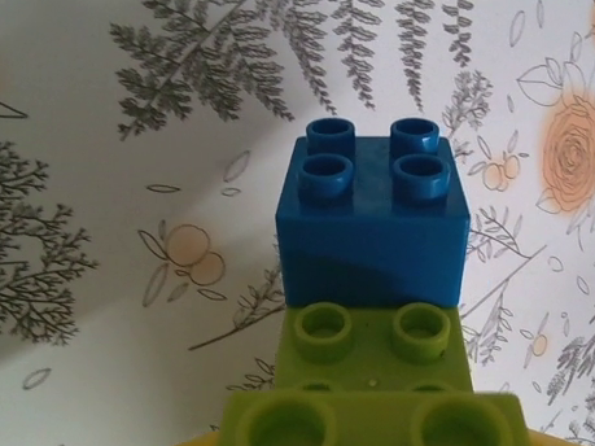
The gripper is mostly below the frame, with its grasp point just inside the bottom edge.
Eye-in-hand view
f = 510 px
In the wrist camera view, aligning the jaws with the blue four-stud brick at pixel [373, 223] takes a move of 0.0cm right and 4.2cm up.
Before approaching the green block at pixel [377, 372], the arm must first move 0.1cm right and 2.1cm up.
